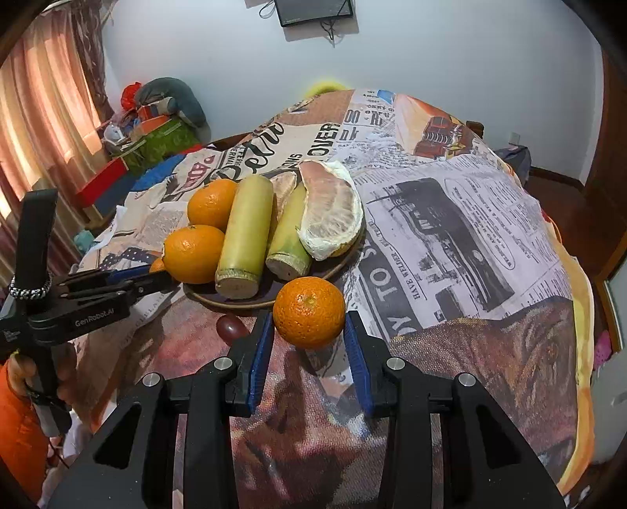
Query: Find out if the spot at pixel 226,277 is farther than 9.2 cm from the camera
(Y/N)
Result: Y
Query: Locate a peeled pomelo wedge with one point.
Result: 333,212
Query: Is the spot at pixel 393,154 out past 25 cm from the camera? (Y/N)
Result: Y
